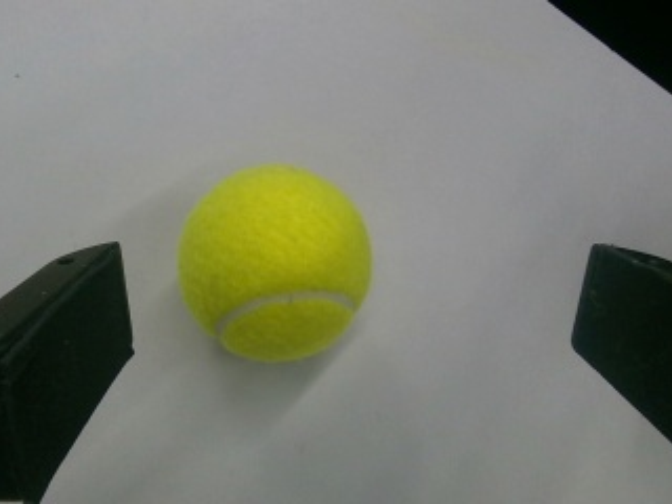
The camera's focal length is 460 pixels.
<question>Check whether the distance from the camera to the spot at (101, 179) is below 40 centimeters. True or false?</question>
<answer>true</answer>
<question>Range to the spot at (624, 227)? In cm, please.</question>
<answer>Depth: 28.4 centimeters.</answer>
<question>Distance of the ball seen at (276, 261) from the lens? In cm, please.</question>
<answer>I'd estimate 12.6 centimeters.</answer>
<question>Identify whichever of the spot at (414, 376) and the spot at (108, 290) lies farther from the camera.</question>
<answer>The spot at (414, 376), I'd say.</answer>
